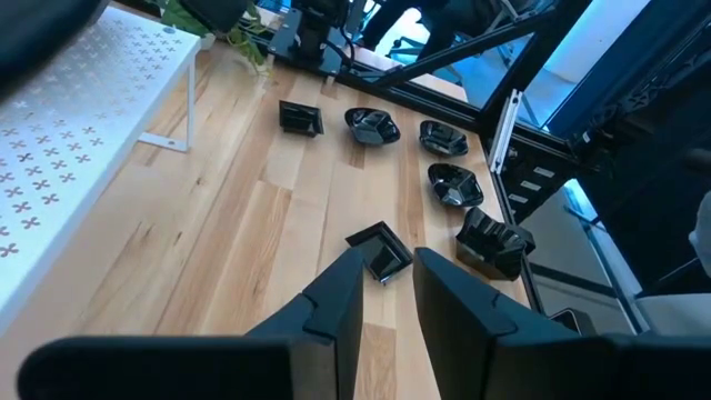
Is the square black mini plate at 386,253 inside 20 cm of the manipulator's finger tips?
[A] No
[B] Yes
[A]
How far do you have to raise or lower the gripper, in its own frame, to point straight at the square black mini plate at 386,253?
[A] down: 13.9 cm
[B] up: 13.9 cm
[A]
